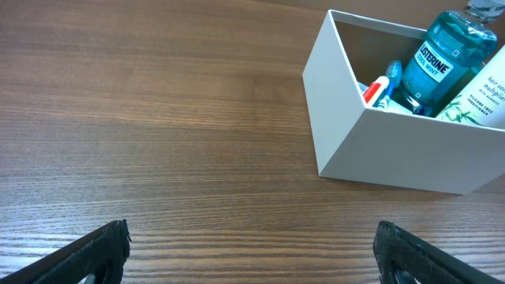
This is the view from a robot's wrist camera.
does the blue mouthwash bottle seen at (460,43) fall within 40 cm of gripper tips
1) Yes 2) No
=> 1) Yes
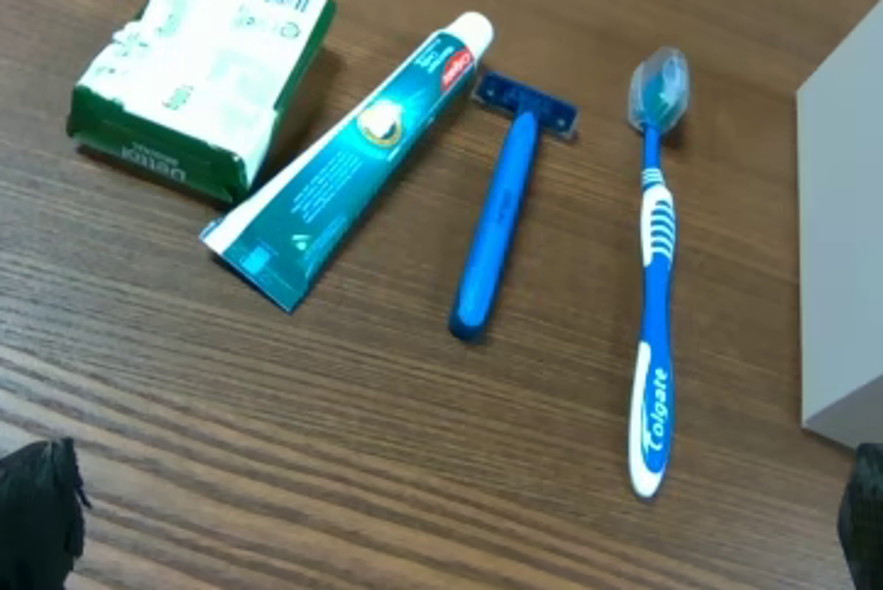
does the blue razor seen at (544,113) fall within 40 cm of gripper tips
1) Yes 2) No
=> 1) Yes
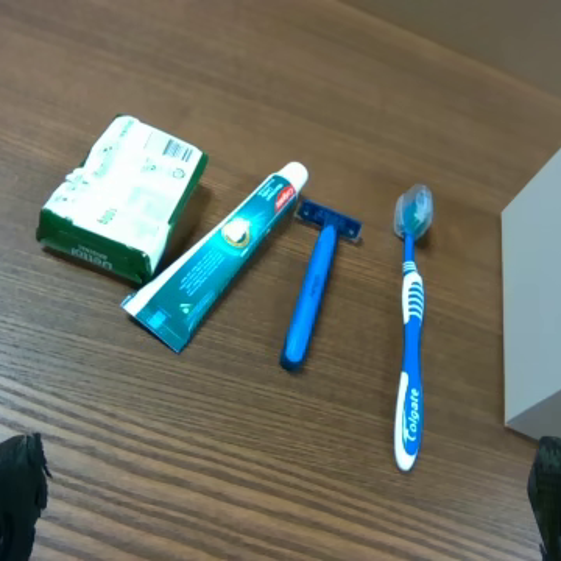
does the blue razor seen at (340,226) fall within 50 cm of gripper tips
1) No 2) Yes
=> 2) Yes
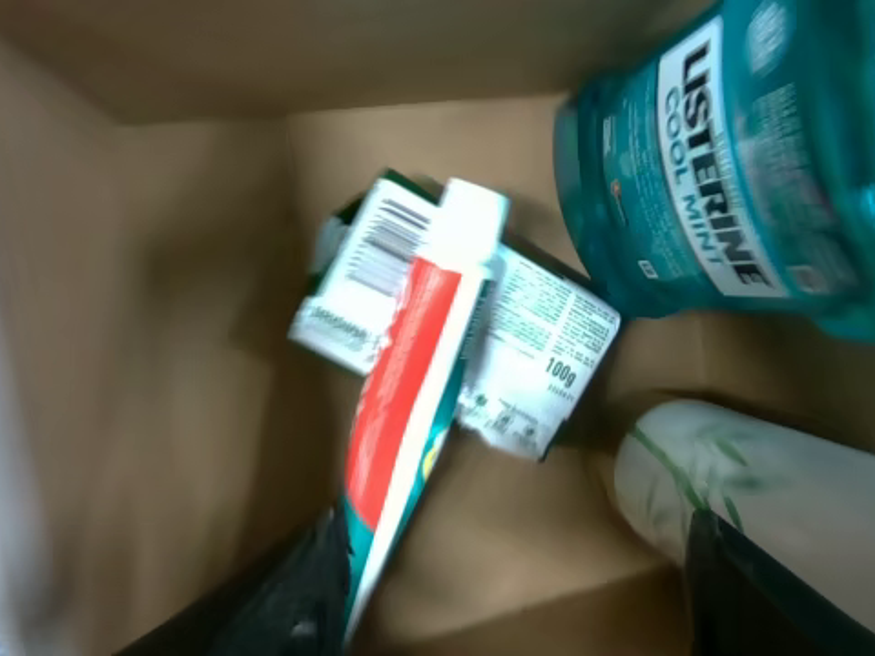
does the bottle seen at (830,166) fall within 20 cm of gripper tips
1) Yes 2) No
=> 1) Yes
